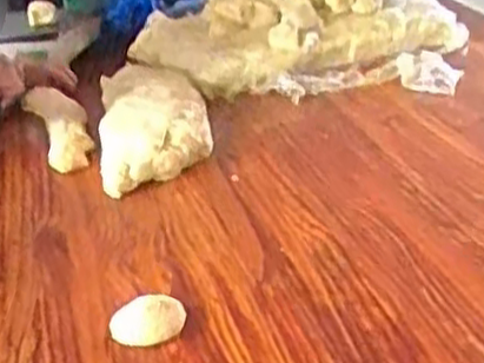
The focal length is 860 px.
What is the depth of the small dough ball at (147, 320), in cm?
97.1
